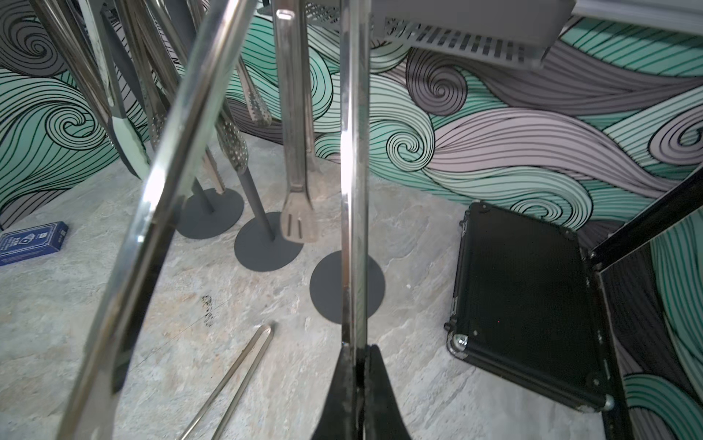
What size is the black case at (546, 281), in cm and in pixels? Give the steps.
True size ≈ 30.5 cm
Edge pixels: (516, 383), (563, 227)
Apparent size = √((563 − 516)² + (383 − 227)²) = 163 px
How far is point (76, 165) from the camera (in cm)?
61.8
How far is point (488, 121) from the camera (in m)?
0.493
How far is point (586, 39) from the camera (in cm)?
36.3
